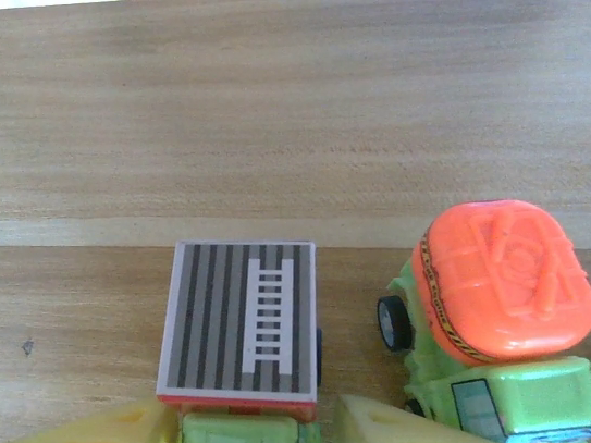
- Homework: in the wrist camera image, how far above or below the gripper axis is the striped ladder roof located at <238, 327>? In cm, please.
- up by 3.1 centimetres
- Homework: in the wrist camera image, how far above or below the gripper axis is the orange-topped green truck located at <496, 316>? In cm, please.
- up by 3.2 centimetres
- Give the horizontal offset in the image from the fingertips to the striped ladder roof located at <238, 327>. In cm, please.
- left by 0.3 centimetres
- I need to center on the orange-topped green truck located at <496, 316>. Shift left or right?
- right
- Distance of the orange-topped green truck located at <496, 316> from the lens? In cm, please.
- roughly 7.1 centimetres
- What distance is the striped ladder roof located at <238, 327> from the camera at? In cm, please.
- roughly 7.0 centimetres
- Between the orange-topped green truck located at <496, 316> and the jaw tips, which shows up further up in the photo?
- the orange-topped green truck located at <496, 316>
